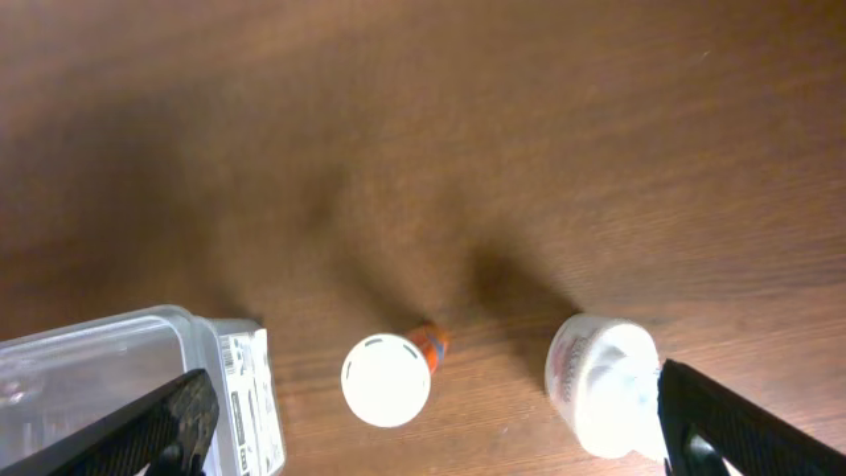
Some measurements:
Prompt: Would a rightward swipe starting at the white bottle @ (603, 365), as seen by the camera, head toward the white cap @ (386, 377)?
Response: no

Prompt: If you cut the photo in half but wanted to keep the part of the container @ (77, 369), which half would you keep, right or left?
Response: left

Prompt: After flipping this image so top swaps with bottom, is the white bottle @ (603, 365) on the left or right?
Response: right

